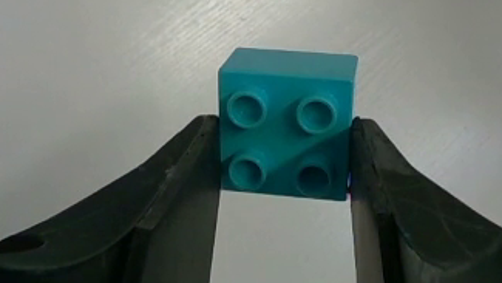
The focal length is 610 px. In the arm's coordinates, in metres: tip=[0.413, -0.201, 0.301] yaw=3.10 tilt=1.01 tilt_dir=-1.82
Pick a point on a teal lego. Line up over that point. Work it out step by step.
Teal lego: pixel (288, 101)
Where the gripper would land: (283, 130)
Offset right in the image ≈ -0.002 m
Offset up in the image ≈ 0.007 m
Image right, in the arm's axes = (cos(yaw), sin(yaw)) = (cos(3.10), sin(3.10)) = (-0.999, 0.042)
Image up, in the arm's axes = (-sin(yaw), cos(yaw)) = (-0.042, -0.999)
Move = offset right × image right + offset up × image up = -0.002 × (-0.999, 0.042) + 0.007 × (-0.042, -0.999) = (0.002, -0.007) m
New position = tip + move = (0.413, -0.201) + (0.002, -0.007) = (0.415, -0.208) m
Distance to move = √(0.002² + (-0.007)²) = 0.007 m
Lined up before moving (within 0.02 m)? 0.007 < 0.02, so yes
